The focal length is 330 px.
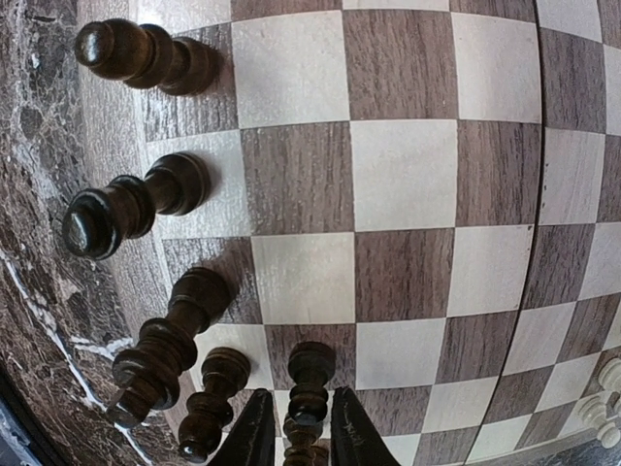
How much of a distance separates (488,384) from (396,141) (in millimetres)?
100

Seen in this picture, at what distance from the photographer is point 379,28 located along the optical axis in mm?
74

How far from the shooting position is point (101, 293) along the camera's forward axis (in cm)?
13.9

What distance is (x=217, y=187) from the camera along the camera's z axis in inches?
3.63

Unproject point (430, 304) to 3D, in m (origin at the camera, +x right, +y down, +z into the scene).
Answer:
(0.041, 0.022, 0.098)

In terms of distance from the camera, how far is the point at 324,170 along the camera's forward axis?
88 millimetres

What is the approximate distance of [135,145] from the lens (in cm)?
9.0

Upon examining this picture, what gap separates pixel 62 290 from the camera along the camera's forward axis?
0.465ft

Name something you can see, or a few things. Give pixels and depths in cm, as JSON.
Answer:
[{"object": "board", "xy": [408, 175], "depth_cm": 8.6}, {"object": "dark pawn", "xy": [310, 364], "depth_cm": 10.0}]

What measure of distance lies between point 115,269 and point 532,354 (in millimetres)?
160

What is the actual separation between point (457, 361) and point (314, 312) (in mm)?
56

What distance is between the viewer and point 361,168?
0.09 meters

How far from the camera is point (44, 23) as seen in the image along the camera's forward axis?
0.322ft

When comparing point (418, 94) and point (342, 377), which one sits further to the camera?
point (342, 377)

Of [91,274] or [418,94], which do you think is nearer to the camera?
[418,94]

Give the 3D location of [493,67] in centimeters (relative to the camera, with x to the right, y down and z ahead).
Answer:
(5.3, -4.6, 7.4)

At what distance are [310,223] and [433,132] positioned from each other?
0.139 ft
